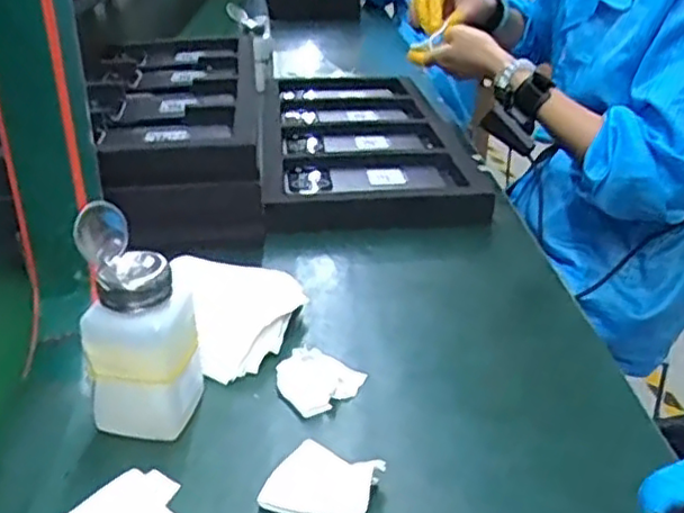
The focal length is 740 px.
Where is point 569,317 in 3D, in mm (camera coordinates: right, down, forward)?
(167, 45, 541)

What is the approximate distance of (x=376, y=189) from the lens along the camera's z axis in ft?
2.29

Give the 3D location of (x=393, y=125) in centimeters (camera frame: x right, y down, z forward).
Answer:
(6.2, -15.9, 89.4)

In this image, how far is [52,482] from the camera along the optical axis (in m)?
0.40

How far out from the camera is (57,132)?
442mm

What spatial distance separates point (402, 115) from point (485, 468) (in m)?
0.59

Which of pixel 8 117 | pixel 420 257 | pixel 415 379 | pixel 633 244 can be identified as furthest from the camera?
pixel 633 244

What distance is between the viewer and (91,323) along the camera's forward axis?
0.40 metres

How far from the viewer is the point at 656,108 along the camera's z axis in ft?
2.46

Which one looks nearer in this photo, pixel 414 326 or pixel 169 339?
pixel 169 339

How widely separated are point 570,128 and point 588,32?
118mm

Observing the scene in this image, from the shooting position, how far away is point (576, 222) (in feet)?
2.94

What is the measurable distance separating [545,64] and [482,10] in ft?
0.69

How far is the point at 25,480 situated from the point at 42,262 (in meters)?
0.14

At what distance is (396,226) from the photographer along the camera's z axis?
67.0 centimetres

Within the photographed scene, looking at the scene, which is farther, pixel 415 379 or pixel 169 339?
pixel 415 379

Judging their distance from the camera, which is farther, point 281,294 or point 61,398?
point 281,294

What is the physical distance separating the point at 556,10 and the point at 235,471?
735mm

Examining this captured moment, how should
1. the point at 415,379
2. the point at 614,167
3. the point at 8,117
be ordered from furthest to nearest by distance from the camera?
1. the point at 614,167
2. the point at 415,379
3. the point at 8,117

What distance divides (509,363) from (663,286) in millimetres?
497

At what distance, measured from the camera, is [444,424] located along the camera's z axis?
1.459 ft

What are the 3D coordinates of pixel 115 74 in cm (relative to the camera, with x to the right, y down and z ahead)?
(-26.0, -20.8, 84.3)

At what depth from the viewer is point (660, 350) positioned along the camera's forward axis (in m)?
0.95
